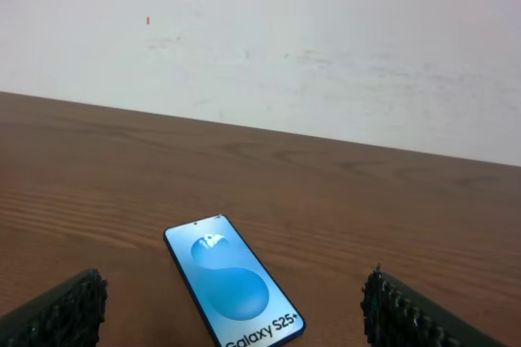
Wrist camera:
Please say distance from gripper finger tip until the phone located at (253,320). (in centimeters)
18.2cm.
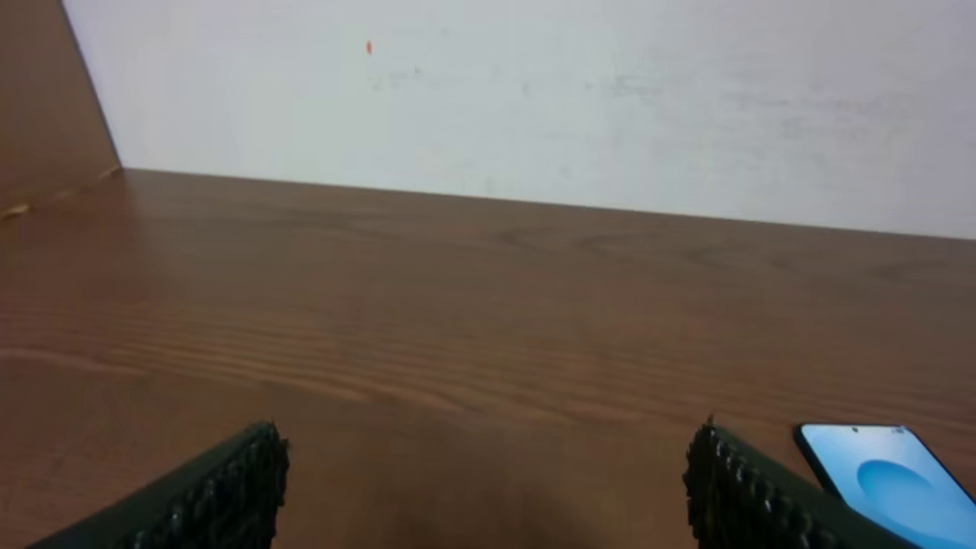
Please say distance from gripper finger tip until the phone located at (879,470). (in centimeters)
30.5cm.
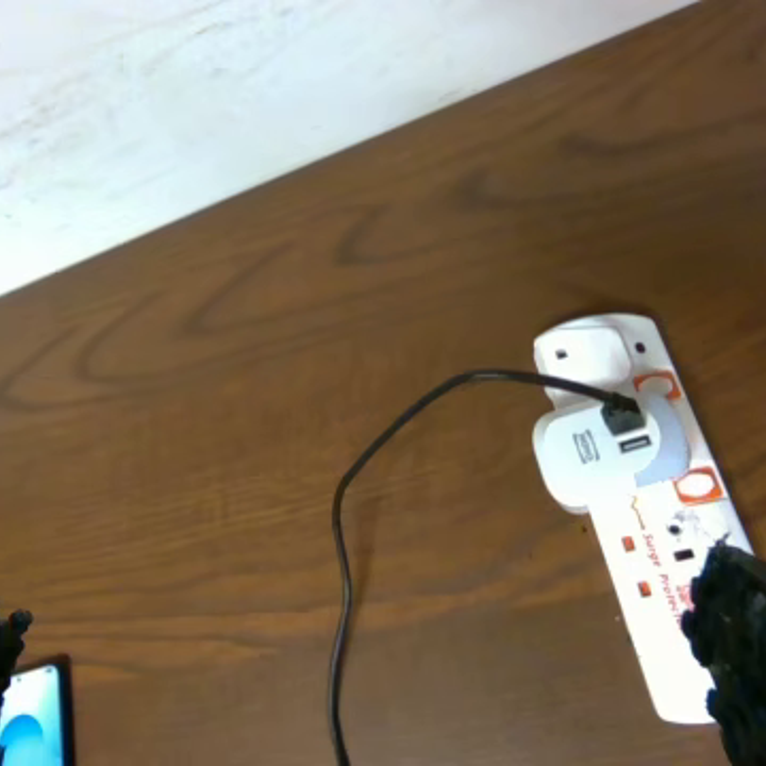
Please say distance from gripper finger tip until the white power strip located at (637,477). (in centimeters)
27.3cm.
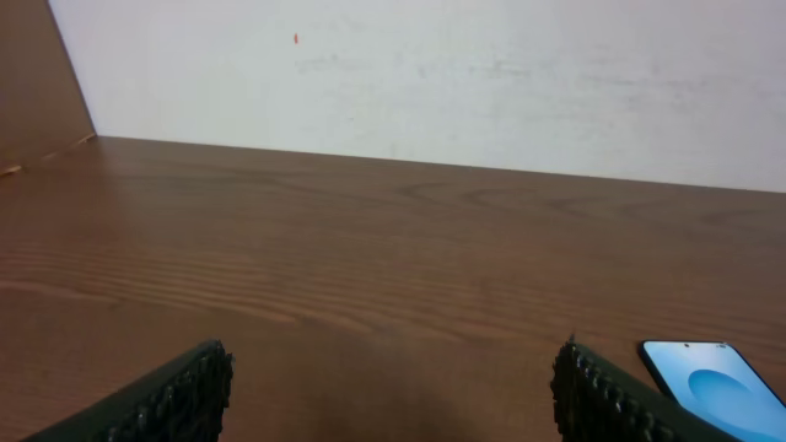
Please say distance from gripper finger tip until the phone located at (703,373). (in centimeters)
30.6cm.
